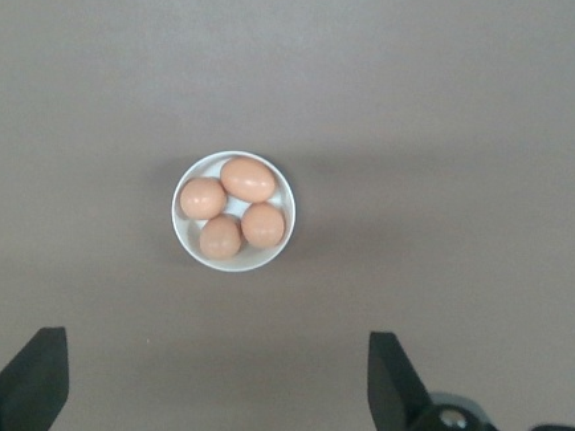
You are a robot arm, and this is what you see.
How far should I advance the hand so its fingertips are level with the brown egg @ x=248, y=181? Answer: 332 millimeters.
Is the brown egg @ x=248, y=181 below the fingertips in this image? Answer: No.
